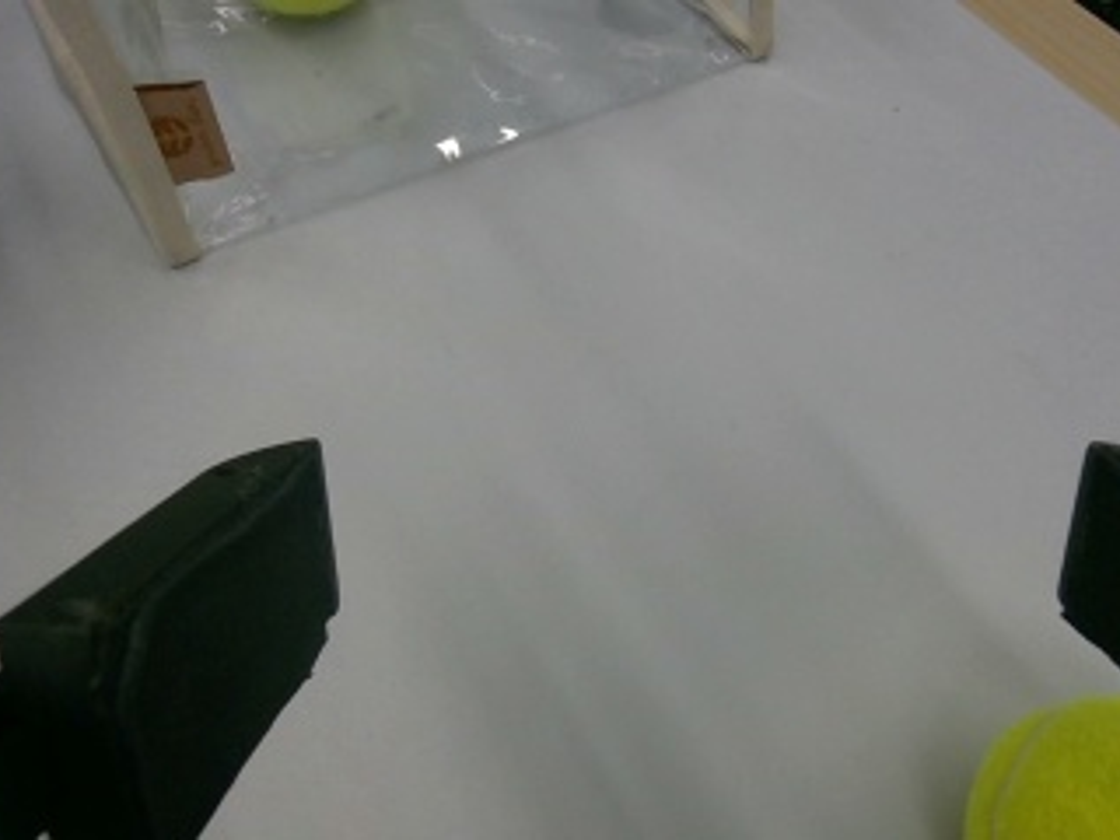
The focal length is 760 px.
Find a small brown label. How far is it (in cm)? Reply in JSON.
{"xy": [176, 103], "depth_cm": 21.0}
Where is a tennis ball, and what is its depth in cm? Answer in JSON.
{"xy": [1093, 775], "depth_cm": 14.1}
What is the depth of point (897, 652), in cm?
20.4
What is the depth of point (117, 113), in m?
0.20
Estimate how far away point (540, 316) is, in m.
0.25
